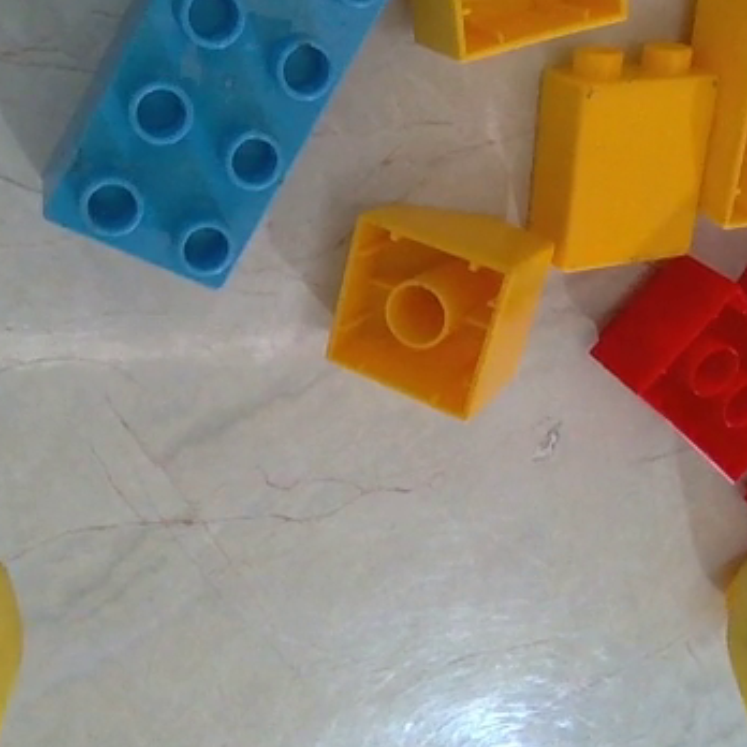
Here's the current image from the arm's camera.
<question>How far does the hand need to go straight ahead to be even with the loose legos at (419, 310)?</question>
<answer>76 millimeters</answer>
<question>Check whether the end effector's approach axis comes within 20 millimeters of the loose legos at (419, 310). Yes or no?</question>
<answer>yes</answer>
